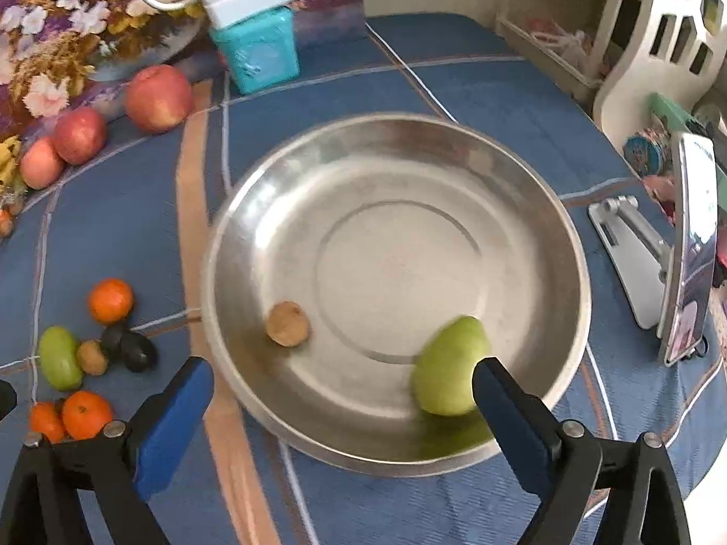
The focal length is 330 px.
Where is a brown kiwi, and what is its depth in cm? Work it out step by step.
Position in the image: (288, 324)
Endpoints: (270, 308), (304, 342)
Apparent span = √((304 − 270)² + (342 − 308)²) = 48 px
Actual span ≈ 2.7 cm
Depth = focal length × actual span / apparent span = 330 × 2.7 / 48 = 18.6 cm
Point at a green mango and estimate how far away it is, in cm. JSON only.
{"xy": [449, 367], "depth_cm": 14.8}
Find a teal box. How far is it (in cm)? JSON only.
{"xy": [257, 48], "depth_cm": 26.2}
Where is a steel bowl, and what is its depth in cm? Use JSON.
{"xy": [529, 202], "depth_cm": 19.5}
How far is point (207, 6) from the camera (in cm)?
21.0
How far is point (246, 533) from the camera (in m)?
0.14
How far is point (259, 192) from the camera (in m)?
0.21
